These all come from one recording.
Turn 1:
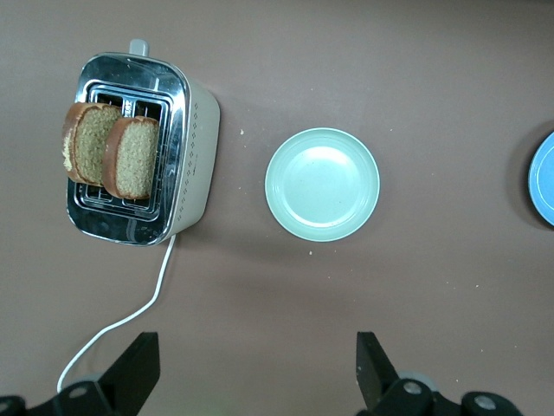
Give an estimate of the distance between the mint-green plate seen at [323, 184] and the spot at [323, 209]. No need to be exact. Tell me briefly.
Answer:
approx 5 centimetres
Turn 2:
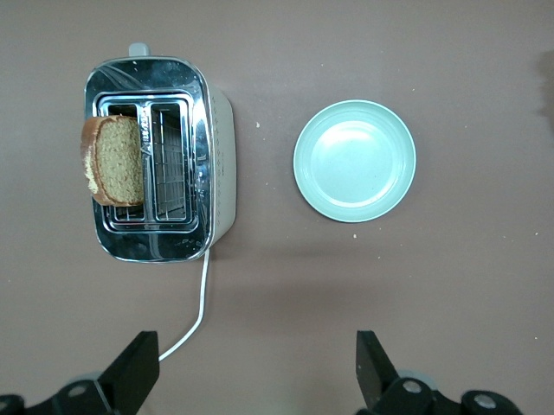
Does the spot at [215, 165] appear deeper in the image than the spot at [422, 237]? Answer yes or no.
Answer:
no
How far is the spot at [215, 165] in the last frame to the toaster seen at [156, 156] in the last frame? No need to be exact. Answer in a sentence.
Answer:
I get 7 centimetres.
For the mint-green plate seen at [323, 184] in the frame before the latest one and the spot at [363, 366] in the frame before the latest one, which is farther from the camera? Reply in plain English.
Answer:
Probably the mint-green plate seen at [323, 184] in the frame before the latest one.
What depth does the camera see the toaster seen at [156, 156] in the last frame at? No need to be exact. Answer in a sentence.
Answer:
That's 41 centimetres.
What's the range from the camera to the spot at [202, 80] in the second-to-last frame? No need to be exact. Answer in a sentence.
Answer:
It's roughly 60 centimetres from the lens.
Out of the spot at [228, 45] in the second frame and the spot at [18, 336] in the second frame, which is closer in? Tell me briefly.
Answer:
Looks like the spot at [228, 45] in the second frame.
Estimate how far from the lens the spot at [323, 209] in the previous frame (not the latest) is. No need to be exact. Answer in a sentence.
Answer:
The camera is 61 centimetres from the spot at [323, 209] in the previous frame (not the latest).
